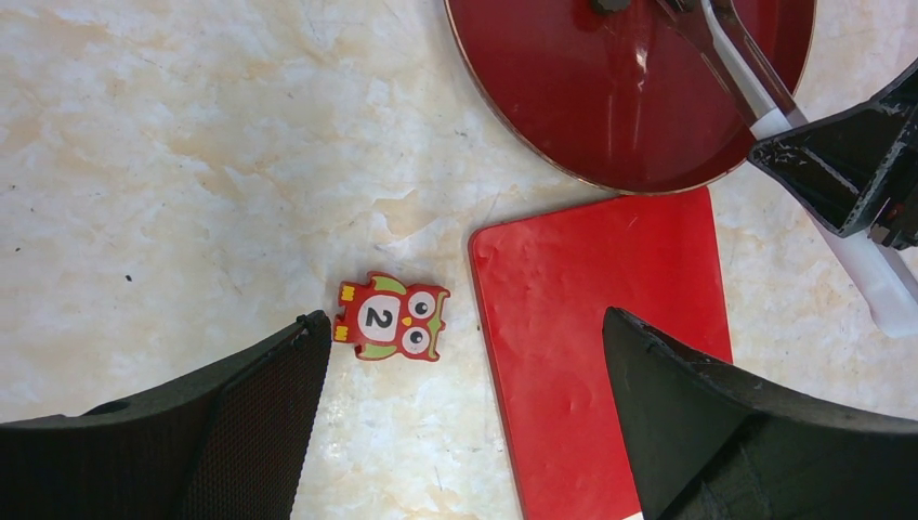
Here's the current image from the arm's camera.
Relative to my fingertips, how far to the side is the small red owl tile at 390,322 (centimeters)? left 4.9 cm
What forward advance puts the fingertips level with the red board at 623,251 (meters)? about 0.150 m
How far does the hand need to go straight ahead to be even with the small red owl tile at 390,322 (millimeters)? about 79 mm
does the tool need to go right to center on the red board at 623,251 yes
